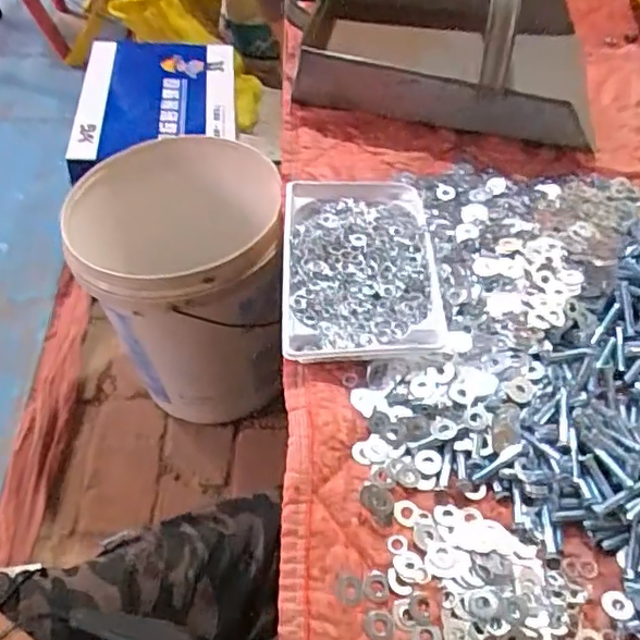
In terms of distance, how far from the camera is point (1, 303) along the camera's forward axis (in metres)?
1.136

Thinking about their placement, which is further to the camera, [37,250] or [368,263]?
[37,250]

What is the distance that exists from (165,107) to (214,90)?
9.0 centimetres

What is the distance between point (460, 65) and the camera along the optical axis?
2.946 feet

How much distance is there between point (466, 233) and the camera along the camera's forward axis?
0.688 meters

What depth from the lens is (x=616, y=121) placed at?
0.817 m

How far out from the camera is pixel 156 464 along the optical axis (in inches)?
39.42

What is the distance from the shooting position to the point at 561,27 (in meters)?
0.889

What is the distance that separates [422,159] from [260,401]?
0.441 m

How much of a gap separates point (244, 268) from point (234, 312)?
0.067m

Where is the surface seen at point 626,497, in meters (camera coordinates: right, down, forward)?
(0.237, 0.138, 0.497)

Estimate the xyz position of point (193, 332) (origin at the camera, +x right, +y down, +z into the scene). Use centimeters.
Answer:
(-16.5, 1.6, 82.9)

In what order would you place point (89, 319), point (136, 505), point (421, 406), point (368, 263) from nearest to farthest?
point (421, 406) < point (368, 263) < point (136, 505) < point (89, 319)

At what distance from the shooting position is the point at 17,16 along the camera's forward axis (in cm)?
131.6

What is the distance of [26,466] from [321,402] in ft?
2.058

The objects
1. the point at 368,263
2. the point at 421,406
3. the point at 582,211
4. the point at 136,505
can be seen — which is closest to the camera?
the point at 421,406

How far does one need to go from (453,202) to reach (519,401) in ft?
0.875

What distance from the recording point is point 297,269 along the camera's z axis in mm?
640

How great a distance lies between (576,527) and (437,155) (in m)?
0.476

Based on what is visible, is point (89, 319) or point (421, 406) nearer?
point (421, 406)

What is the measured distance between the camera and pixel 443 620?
0.460 meters

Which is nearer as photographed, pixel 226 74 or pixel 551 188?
pixel 551 188

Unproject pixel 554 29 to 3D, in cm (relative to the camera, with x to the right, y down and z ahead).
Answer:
(32.1, -39.7, 89.0)
